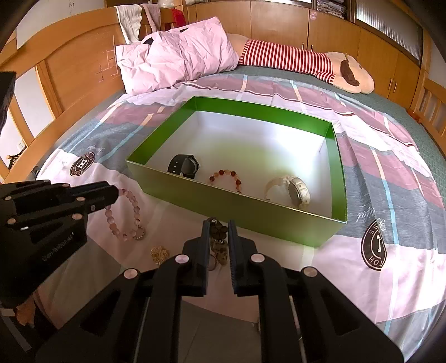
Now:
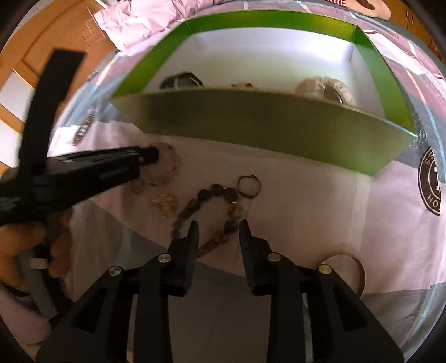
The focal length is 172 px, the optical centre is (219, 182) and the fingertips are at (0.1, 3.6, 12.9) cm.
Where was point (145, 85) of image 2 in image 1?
[152, 155]
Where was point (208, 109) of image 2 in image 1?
[203, 195]
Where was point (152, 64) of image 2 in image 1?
[161, 136]
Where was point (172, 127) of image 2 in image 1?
[170, 197]
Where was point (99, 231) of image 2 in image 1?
[92, 263]
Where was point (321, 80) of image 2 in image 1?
[288, 178]
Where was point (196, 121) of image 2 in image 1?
[190, 199]
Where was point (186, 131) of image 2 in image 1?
[180, 202]
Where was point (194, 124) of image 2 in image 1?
[188, 200]
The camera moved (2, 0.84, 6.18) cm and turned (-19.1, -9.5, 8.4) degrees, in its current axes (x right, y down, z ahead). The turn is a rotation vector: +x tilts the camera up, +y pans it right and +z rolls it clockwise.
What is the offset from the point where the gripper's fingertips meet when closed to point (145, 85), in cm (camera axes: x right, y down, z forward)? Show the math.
Same point in image 1: (152, 155)
Lens distortion: too large to triangulate
Depth ≈ 18.3 cm
Right of the camera ≈ -9.6 cm
Down from the camera ≈ -12.5 cm
Offset = (right, down, depth) − fingertips = (-9.6, -12.5, 18.3) − (0.1, 3.6, 12.9) = (-9.7, -16.1, 5.4) cm
Is that point where the fingertips would close? no
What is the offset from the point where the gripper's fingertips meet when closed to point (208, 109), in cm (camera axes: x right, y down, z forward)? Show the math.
Same point in image 1: (203, 195)
Lens distortion: too large to triangulate
Depth ≈ 12.0 cm
Right of the camera ≈ -0.8 cm
Down from the camera ≈ -5.4 cm
Offset = (right, down, depth) − fingertips = (-0.8, -5.4, 12.0) − (0.1, 3.6, 12.9) = (-0.9, -9.0, -0.9) cm
Is that point where the fingertips would close? no
